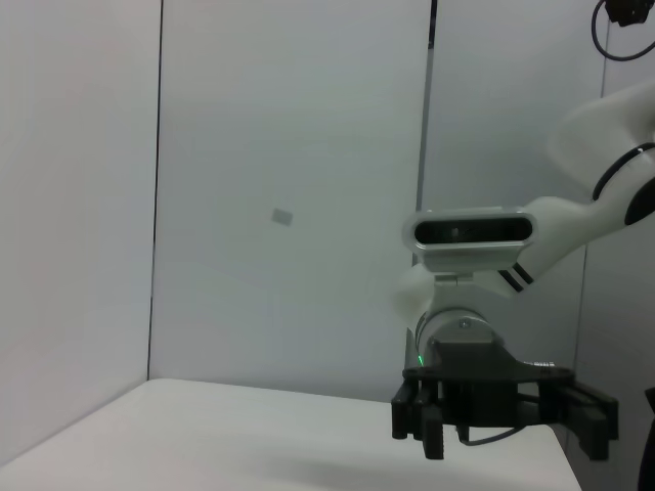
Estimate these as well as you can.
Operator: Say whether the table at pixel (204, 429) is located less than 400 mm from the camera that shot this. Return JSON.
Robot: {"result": false}
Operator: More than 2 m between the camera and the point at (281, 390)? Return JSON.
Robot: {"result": false}
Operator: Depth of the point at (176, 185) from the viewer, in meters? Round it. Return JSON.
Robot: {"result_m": 0.97}
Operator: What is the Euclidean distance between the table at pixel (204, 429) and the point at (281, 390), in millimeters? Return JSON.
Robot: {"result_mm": 197}
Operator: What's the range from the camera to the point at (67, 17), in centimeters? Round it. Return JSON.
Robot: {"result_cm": 70}
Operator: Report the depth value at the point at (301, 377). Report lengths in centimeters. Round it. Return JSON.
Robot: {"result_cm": 99}
